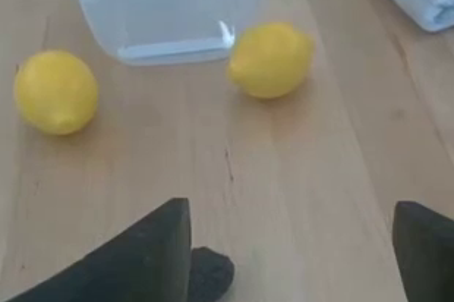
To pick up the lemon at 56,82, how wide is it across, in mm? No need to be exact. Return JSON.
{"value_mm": 42}

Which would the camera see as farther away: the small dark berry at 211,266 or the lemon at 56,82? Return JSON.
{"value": "lemon"}

